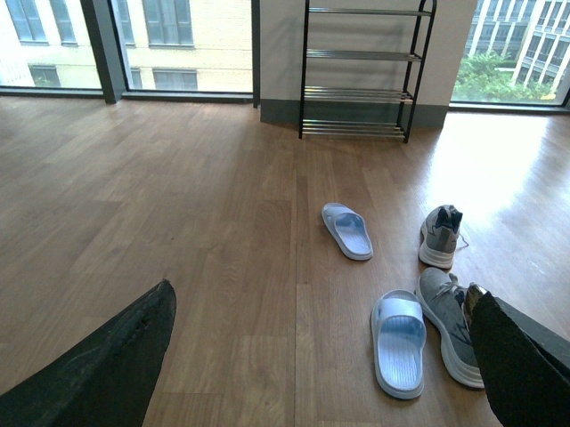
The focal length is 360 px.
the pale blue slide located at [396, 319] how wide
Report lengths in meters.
Something like 0.096 meters.
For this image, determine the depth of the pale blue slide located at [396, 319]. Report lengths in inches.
About 27.4 inches from the camera.
